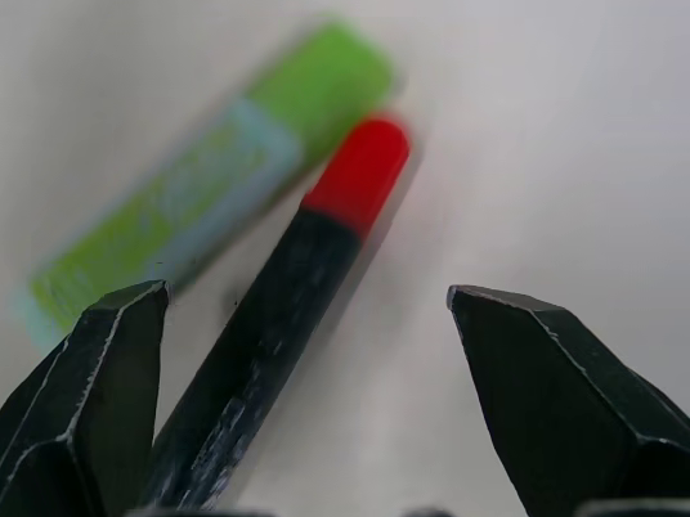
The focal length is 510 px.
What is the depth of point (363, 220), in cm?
12.7
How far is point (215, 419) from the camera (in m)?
0.109
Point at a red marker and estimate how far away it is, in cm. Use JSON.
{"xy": [224, 404], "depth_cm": 11.1}
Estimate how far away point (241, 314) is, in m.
0.119
